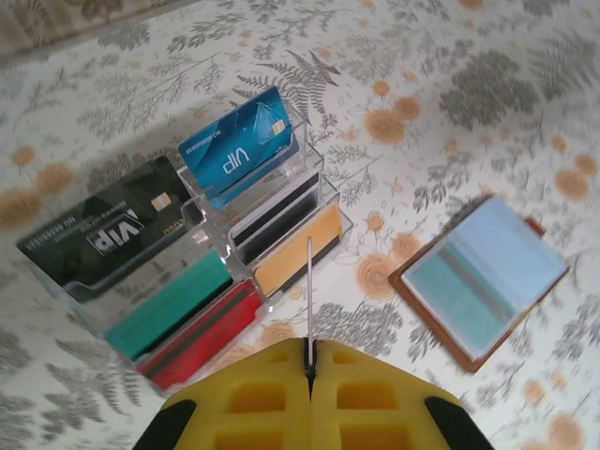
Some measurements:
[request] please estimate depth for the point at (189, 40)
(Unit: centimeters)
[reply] 41.8 cm.
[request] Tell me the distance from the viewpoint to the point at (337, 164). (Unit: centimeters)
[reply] 37.6 cm.
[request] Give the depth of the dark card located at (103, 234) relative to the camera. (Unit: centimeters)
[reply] 21.7 cm.
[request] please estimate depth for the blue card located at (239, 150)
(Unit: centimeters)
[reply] 26.0 cm.
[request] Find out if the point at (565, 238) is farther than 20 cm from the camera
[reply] Yes.
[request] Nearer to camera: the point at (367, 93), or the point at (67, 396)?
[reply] The point at (67, 396).
